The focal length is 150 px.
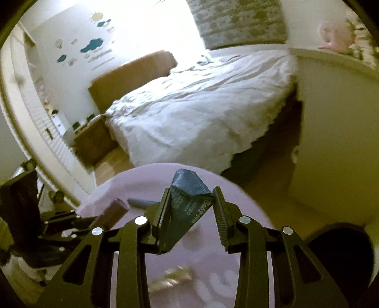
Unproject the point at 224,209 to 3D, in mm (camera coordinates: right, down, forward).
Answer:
(24, 36, 96)

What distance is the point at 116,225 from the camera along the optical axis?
0.274 metres

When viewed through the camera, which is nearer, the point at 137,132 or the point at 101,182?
the point at 137,132

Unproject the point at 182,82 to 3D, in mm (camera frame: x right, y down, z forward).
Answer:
(-98, -959, 1683)

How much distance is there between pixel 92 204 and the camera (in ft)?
1.127

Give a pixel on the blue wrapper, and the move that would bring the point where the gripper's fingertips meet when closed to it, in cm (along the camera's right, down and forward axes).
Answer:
(187, 208), offset (-0.4, 0.3, -2.0)

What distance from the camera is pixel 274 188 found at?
763mm

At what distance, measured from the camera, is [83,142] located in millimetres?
1591

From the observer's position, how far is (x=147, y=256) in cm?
20.8

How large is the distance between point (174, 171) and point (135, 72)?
2.318 m

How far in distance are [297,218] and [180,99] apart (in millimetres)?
1132

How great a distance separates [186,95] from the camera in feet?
3.607

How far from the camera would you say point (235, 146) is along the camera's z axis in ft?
1.975

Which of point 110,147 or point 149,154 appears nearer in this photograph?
point 149,154

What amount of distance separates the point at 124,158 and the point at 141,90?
1014 millimetres

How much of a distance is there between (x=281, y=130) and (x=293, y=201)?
673mm

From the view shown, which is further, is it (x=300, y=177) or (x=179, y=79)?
(x=179, y=79)

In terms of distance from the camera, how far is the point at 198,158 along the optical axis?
0.514 metres
